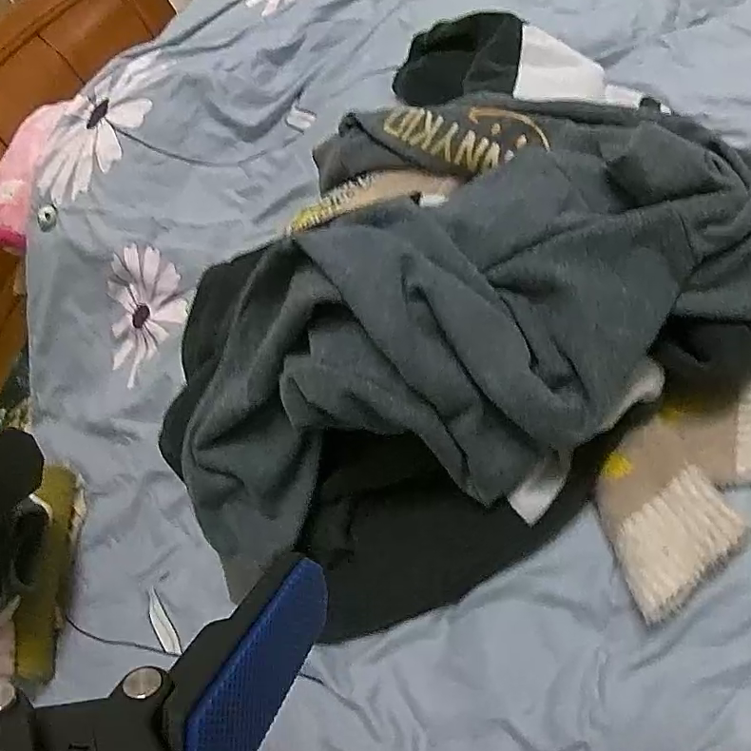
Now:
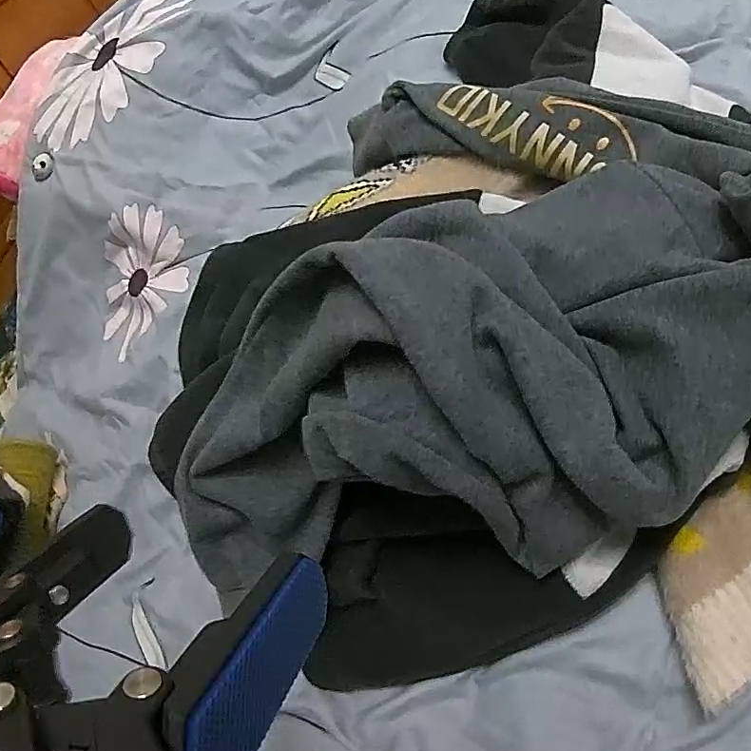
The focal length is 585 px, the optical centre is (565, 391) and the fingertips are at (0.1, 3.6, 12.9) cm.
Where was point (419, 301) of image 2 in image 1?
[358, 267]
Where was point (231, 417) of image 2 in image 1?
[225, 394]
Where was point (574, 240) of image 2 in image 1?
[485, 213]
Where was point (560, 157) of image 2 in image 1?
[487, 158]
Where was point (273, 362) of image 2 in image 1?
[255, 342]
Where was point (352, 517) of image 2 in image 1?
[331, 478]
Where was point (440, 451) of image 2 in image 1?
[384, 386]
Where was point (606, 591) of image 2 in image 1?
[551, 519]
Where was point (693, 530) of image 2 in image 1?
[621, 456]
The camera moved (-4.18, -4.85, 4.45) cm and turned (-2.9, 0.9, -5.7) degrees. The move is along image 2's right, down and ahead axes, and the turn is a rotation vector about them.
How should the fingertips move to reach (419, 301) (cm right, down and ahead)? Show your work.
In image 1: (358, 267)
Lens distortion: too large to triangulate
Depth by eye: about 23.3 cm
Right of the camera: about -6.0 cm
Down from the camera: about -3.7 cm
From the fingertips = (right, down, depth) - fingertips = (-6.0, -3.7, 23.3) - (0.1, 3.6, 12.9) = (-6.1, -7.3, 10.4) cm
Would the fingertips close on that exact spot? no
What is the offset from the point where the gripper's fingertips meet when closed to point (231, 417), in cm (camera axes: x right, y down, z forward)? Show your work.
In image 1: (225, 394)
Lens distortion: too large to triangulate
Depth by eye: about 28.0 cm
Right of the camera: about -18.2 cm
Down from the camera: about 1.4 cm
From the fingertips = (right, down, depth) - fingertips = (-18.2, 1.4, 28.0) - (0.1, 3.6, 12.9) = (-18.3, -2.2, 15.1) cm
Would the fingertips close on that exact spot? no
